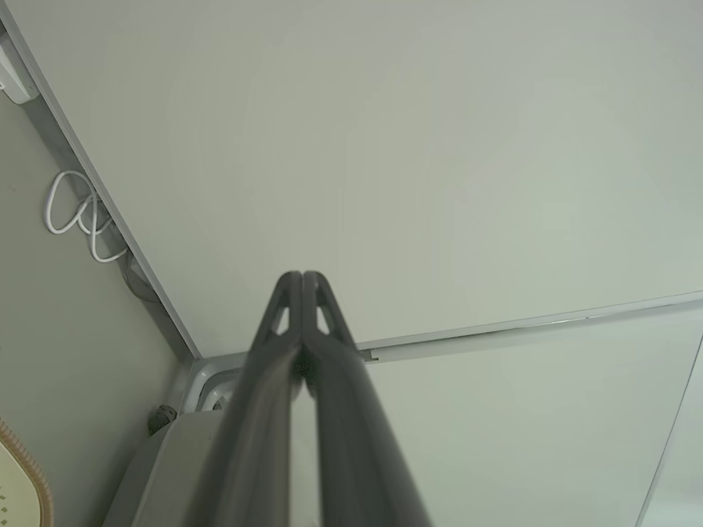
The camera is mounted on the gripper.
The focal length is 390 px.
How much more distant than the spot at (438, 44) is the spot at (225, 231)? Around 6.4 inches
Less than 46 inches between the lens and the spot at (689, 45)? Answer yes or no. Yes
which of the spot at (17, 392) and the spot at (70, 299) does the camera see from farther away The spot at (70, 299)
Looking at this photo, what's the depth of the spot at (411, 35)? Around 22.6 inches
